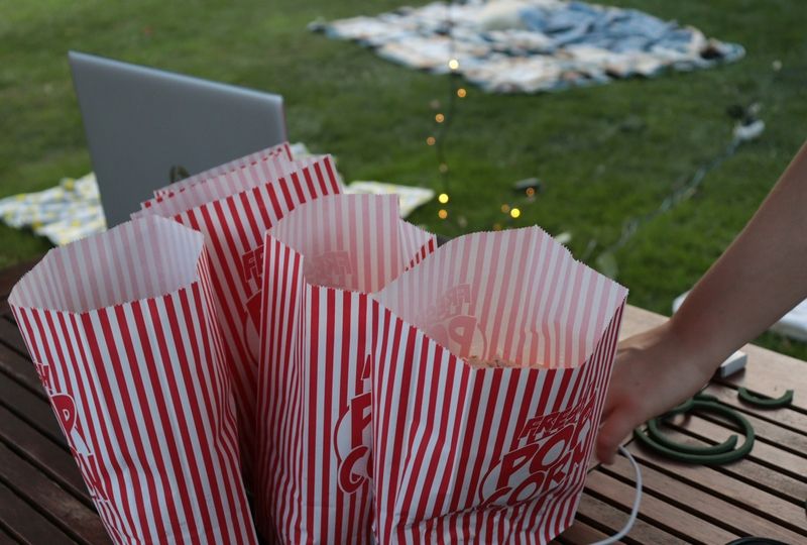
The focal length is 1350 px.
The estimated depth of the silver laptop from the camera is 1.7 m.
